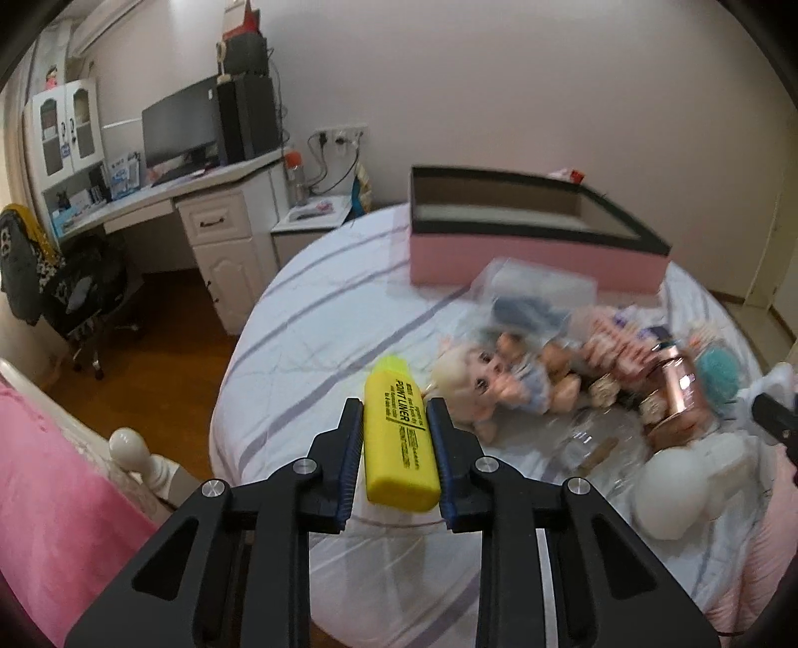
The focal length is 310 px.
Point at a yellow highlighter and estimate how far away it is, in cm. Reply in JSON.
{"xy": [398, 435], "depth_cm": 8.6}
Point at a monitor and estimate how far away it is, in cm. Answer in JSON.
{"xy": [180, 130], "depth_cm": 98.2}
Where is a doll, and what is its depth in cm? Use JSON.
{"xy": [494, 384], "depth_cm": 13.7}
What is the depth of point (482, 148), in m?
1.19
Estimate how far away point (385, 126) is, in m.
1.16
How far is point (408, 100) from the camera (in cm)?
107.4
